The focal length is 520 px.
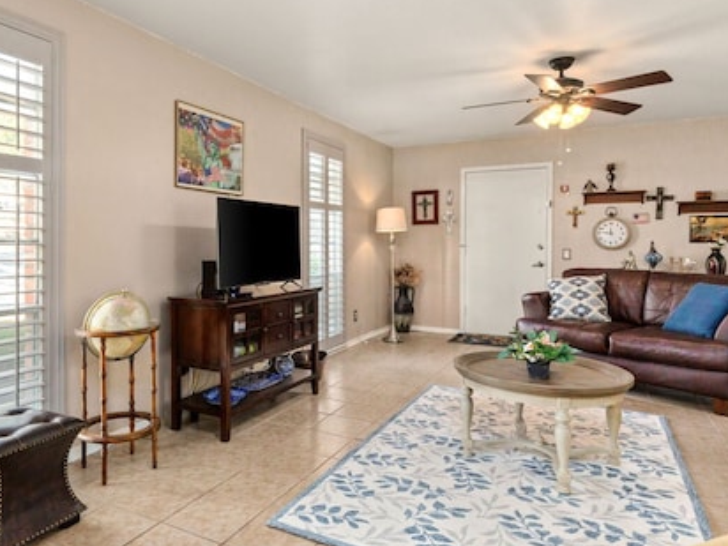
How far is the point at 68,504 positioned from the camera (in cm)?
212

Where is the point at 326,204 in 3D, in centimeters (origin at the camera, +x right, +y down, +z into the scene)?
(-42, -73, 547)

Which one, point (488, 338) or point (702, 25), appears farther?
point (488, 338)

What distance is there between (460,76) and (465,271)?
321cm

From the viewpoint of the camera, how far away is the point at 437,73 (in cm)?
417

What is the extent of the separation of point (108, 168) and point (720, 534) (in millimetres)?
3421

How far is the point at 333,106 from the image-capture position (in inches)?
200

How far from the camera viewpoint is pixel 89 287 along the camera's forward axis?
276 centimetres

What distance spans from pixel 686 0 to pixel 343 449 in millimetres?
3147

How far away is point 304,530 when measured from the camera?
2.24m

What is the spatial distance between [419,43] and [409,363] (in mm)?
3126

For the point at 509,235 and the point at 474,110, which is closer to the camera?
the point at 474,110

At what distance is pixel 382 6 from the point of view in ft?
9.66

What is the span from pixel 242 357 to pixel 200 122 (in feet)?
5.59

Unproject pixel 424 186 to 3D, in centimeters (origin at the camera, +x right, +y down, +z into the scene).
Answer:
(78, -118, 718)

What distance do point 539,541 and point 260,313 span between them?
205 centimetres

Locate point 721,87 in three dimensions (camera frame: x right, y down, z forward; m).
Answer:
(2.96, -1.57, 4.84)

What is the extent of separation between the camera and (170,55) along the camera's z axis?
3.31m

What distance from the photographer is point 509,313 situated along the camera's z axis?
6.89 meters

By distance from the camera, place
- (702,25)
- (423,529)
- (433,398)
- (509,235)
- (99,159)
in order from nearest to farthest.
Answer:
(423,529) < (99,159) < (702,25) < (433,398) < (509,235)

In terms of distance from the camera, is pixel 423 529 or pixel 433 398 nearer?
pixel 423 529

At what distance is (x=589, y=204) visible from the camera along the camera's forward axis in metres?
6.47

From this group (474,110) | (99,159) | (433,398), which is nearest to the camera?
(99,159)
